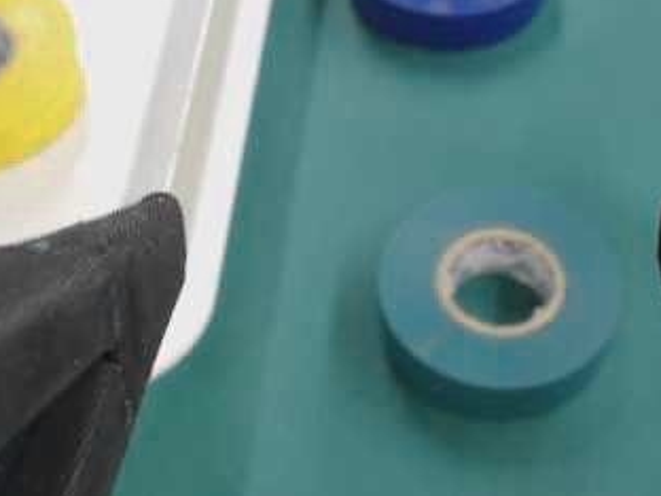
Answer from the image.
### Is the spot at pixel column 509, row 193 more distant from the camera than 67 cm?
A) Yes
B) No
B

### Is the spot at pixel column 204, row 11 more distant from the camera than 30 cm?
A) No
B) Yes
B

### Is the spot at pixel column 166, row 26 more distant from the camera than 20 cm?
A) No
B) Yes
B

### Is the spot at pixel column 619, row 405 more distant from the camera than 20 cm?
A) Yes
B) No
A

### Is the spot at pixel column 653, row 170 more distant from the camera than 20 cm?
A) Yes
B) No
A

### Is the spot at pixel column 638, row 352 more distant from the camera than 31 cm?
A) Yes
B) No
A

